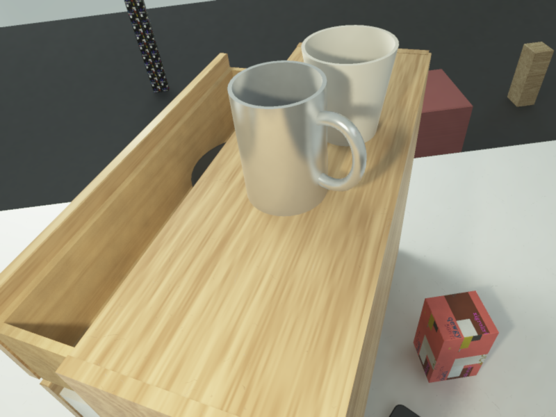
### Say the depth of the spot at pixel [208, 151].
A: 933 mm B: 581 mm C: 1500 mm
B

### What's nearer the camera in this picture, the box at [454, 336] or the cup at [356, 80]?
A: the cup B: the box
A

### Depth of the mug at [288, 137] from the viewer?
A: 288 mm B: 896 mm C: 508 mm
A

### What depth would a depth sensor at the camera report for the spot at pixel [231, 326]?
A: 132 mm B: 272 mm C: 190 mm
B

### Compute the depth of the spot at pixel [447, 366] in camera coordinates.
A: 2129 mm B: 4087 mm C: 1109 mm D: 578 mm
D

